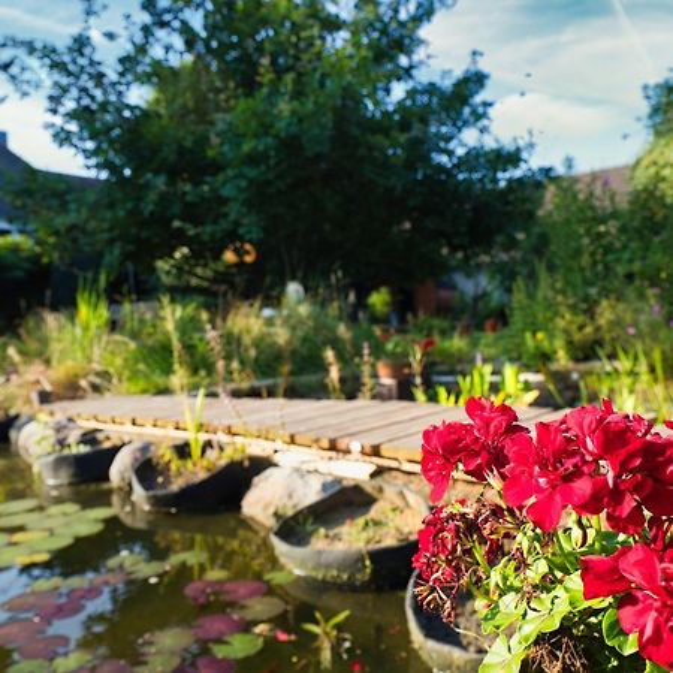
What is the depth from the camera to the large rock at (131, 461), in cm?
444.7
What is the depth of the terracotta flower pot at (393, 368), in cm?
591.4
